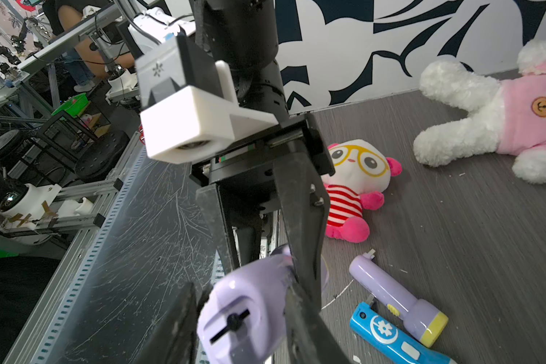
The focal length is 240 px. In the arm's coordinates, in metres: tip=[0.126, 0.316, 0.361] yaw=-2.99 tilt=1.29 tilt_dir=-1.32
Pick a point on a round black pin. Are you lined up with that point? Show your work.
Round black pin: pixel (233, 323)
Spot straight below the gripper: (260, 307)
Offset right in the image: about -0.013 m
Offset up in the image: about -0.004 m
Image right, in the arm's axes = (cos(yaw), sin(yaw)) = (cos(-2.99), sin(-2.99)) = (-0.989, -0.151)
Image up, in the arm's axes = (-sin(yaw), cos(yaw)) = (0.151, -0.989)
Move = offset right * image right + offset up * image up = -0.013 * (-0.989, -0.151) + (-0.004) * (0.151, -0.989) = (0.012, 0.006) m
Target = tip + move = (0.126, 0.316) + (0.012, 0.006) = (0.138, 0.322) m
Distance to move = sqrt(0.012^2 + 0.006^2) = 0.013 m
Lined up (within 0.02 m)? 0.013 < 0.02, so yes
